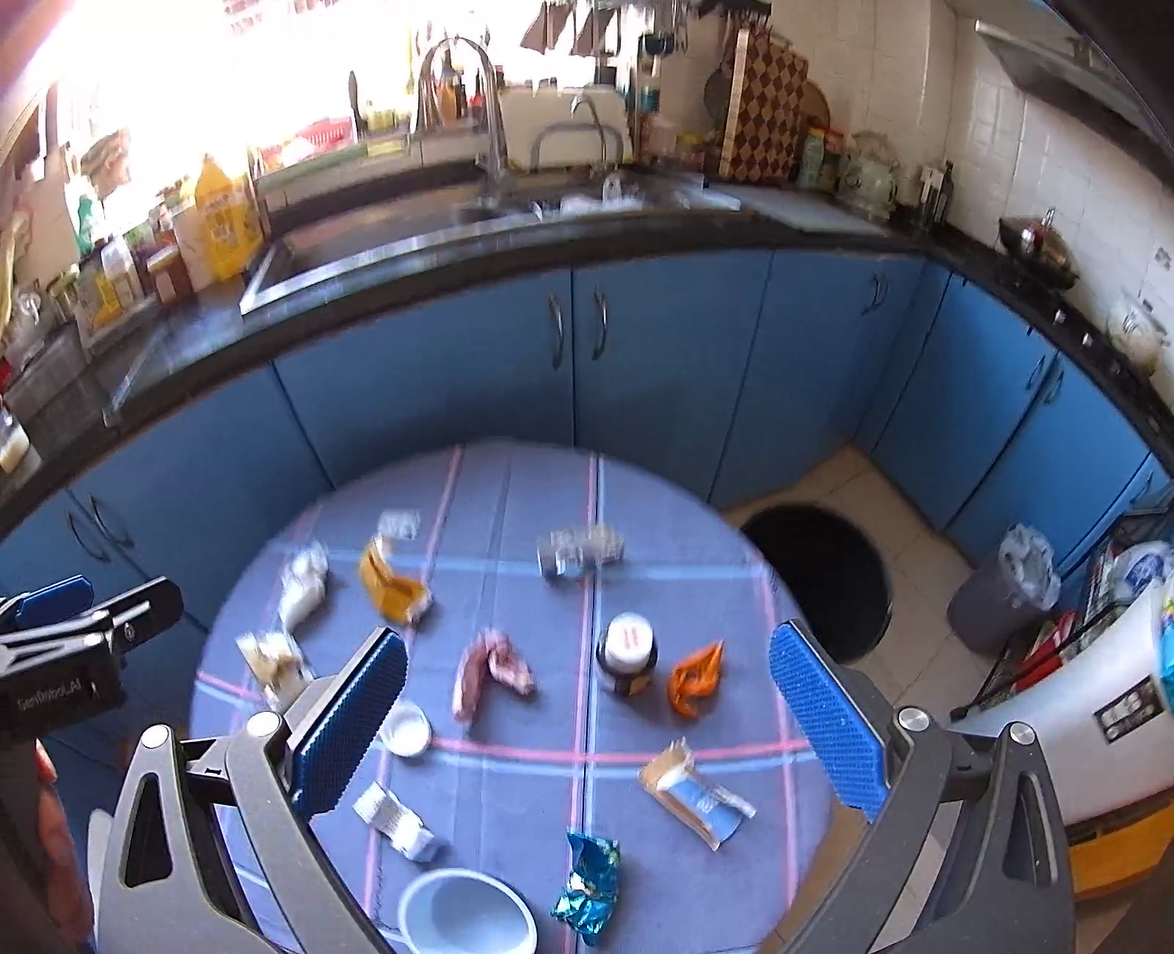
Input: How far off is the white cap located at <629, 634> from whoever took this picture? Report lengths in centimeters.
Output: Maybe 28.7 cm.
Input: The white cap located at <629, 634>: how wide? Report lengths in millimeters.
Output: About 31 mm, judging by the image.
